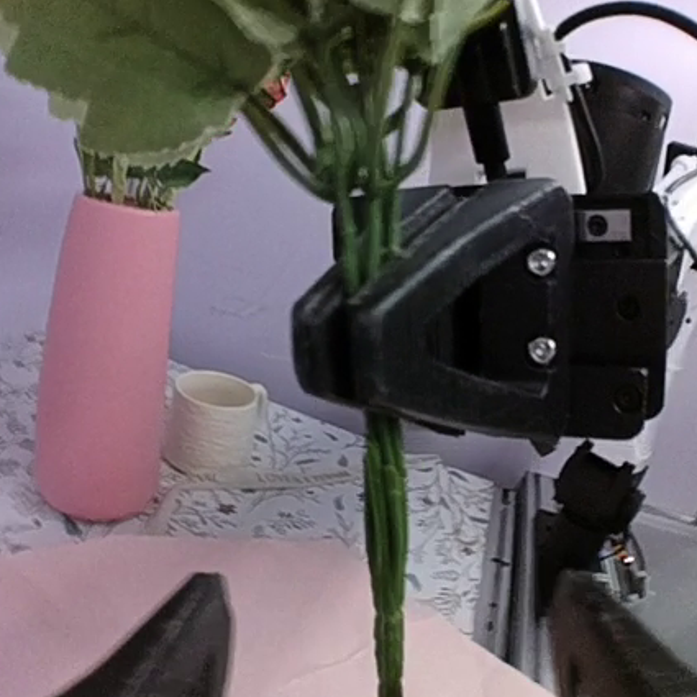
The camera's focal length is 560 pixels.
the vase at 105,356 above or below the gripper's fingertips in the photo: above
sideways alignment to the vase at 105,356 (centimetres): 21.5 to the left
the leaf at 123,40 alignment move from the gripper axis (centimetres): 4.1 to the left and 9.5 up
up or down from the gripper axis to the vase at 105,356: down
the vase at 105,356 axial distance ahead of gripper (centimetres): 27.2
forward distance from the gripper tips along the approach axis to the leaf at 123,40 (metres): 0.020
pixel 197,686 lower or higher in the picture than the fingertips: lower
